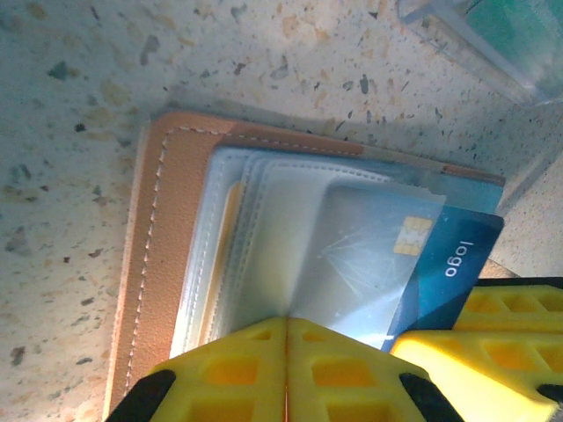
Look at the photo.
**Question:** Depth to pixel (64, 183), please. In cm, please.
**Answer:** Looks like 5.7 centimetres.

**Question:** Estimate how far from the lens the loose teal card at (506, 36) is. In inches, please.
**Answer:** I'd estimate 3.7 inches.

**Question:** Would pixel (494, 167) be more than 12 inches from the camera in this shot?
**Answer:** Nope

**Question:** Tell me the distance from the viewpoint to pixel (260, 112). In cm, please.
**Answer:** Maybe 7.4 centimetres.

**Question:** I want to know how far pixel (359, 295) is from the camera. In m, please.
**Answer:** 0.095 metres.

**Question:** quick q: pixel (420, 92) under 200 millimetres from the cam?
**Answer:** Yep

